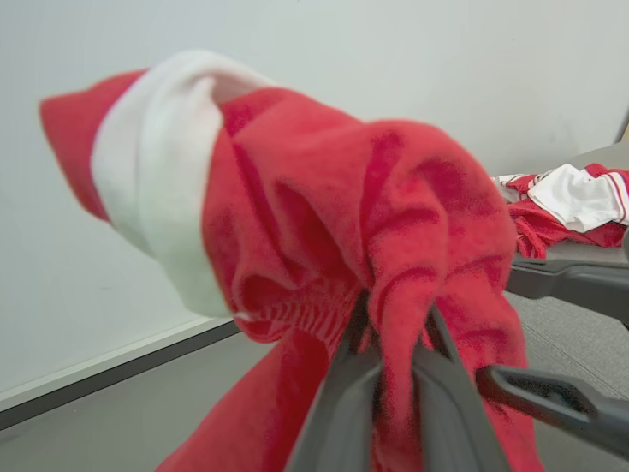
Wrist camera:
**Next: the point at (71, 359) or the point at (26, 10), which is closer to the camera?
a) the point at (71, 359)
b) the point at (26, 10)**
b

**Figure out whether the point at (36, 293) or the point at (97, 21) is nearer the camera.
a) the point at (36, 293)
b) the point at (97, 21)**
b

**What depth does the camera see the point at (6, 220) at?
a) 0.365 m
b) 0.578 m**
b

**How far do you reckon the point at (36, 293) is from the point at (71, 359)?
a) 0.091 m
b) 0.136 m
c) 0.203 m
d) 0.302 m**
b

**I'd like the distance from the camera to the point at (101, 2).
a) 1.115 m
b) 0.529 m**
b

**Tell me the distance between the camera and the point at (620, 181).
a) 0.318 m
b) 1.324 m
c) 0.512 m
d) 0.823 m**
c

